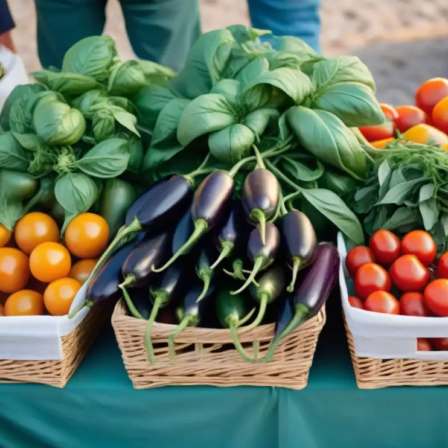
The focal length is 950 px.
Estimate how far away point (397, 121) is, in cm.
186.3
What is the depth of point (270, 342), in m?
1.339
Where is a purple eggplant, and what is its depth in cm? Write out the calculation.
Position in the image: (206, 209)
Endpoints: (160, 271), (227, 172)
Size in the image = √((227 − 160)² + (271 − 172)²) = 120 px
Real size ≈ 17.1 cm
Depth = focal length × real size / size in the image = 950 × 17.1 / 120 = 135.4 cm
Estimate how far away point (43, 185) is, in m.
1.535
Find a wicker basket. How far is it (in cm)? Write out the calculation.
Position in the image: (215, 354)
Endpoints: (121, 350), (312, 358)
Size in the image = √((312 − 121)² + (358 − 350)²) = 191 px
Real size ≈ 27.3 cm
Depth = focal length × real size / size in the image = 950 × 27.3 / 191 = 135.8 cm
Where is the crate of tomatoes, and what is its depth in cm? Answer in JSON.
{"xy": [440, 310], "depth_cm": 135.6}
